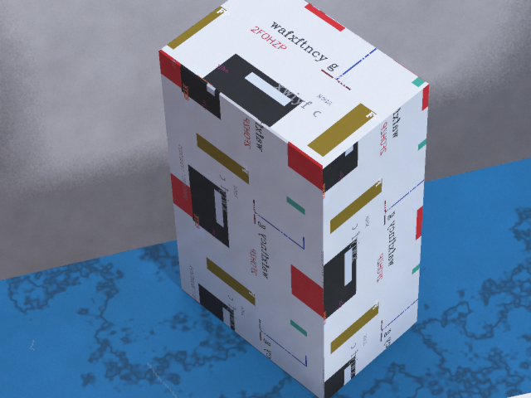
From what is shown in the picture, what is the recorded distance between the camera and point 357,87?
0.82 metres

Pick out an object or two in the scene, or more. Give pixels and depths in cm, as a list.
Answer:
- box (296, 184): 81.3 cm

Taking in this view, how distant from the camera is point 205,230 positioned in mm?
901

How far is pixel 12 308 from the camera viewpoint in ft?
3.13

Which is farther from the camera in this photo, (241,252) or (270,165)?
(241,252)

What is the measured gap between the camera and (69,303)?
0.96 meters

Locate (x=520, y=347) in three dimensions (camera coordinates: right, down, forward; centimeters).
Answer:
(11.7, 6.8, 93.3)

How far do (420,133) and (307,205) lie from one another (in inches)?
2.32

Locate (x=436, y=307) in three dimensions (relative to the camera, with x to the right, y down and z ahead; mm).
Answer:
(80, 51, 949)

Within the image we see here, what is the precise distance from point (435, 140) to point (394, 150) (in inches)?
22.64

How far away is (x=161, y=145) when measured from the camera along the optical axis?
1.32 m

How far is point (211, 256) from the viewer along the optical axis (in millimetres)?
913

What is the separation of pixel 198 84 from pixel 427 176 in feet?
2.03

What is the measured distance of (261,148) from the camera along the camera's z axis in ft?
2.68

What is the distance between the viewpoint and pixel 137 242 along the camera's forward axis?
4.573 ft

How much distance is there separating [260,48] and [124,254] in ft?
0.59

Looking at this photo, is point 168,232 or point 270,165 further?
point 168,232

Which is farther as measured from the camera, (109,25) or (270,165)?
(109,25)
